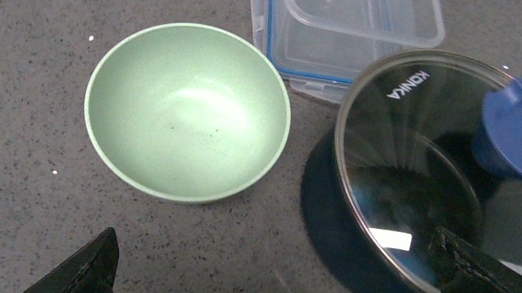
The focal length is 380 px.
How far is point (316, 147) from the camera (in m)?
0.289
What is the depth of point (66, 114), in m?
0.292
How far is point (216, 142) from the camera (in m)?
0.296
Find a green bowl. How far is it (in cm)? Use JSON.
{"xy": [187, 105], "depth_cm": 30.2}
